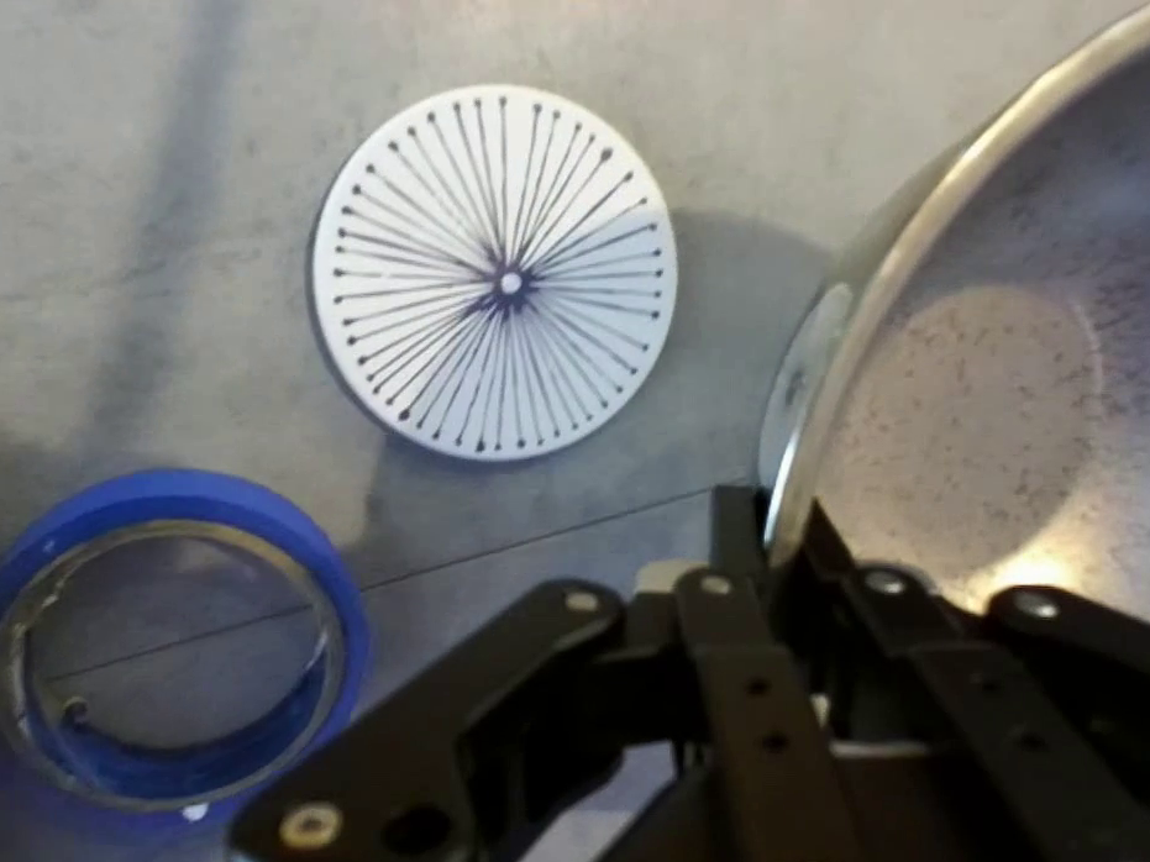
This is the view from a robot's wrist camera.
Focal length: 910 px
If the white perforated disc @ <492, 238> and the blue tape roll @ <151, 782> traded places in a tray, with the blue tape roll @ <151, 782> moving to where the white perforated disc @ <492, 238> is, which way in the image would the blue tape roll @ <151, 782> move, left or right?
Right.
Would the white perforated disc @ <492, 238> have to move rightward in the image to sit directly above or below the blue tape roll @ <151, 782>?
No.
